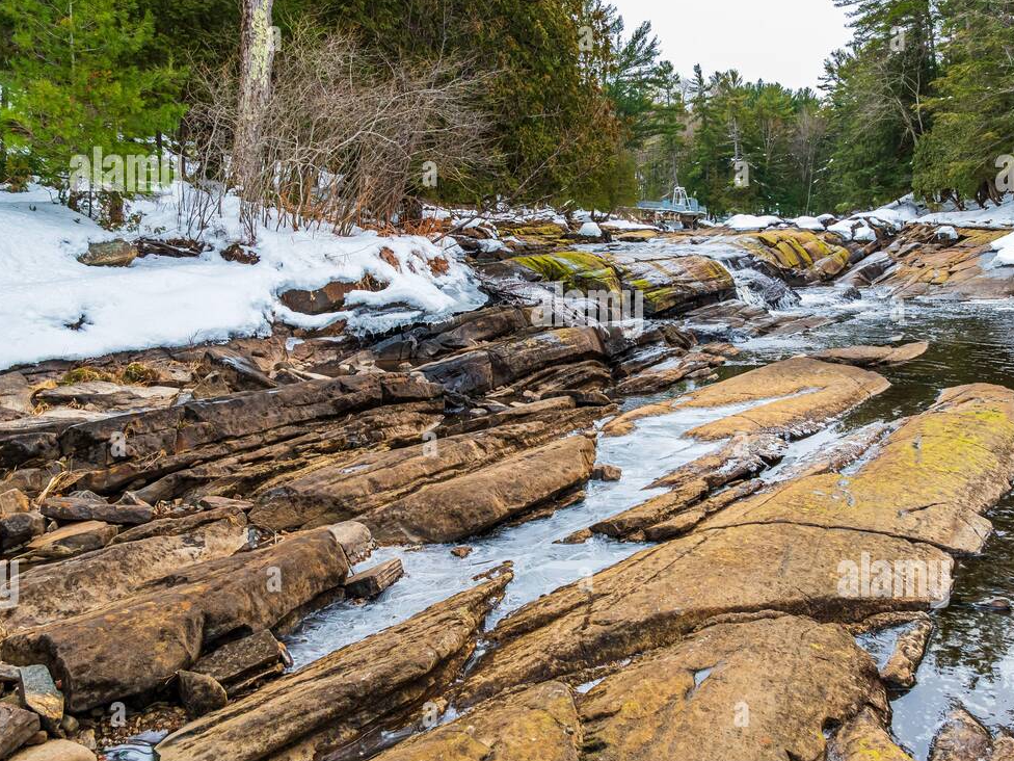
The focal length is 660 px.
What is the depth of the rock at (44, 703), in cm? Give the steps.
Edge pixels: (20, 667), (58, 732)
Physical span ~ 37.5 cm
Span in the image = sqrt((58 - 20)**2 + (732 - 667)**2) = 75 px
Distance from the camera = focal length * physical span / span in the image = 660 * 37.5 / 75 = 330.0 cm
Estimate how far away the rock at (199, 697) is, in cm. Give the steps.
Edge pixels: (178, 693), (227, 694)
Physical span ~ 25.8 cm
Span in the image = sqrt((227 - 178)**2 + (694 - 693)**2) = 49 px
Distance from the camera = focal length * physical span / span in the image = 660 * 25.8 / 49 = 347.5 cm
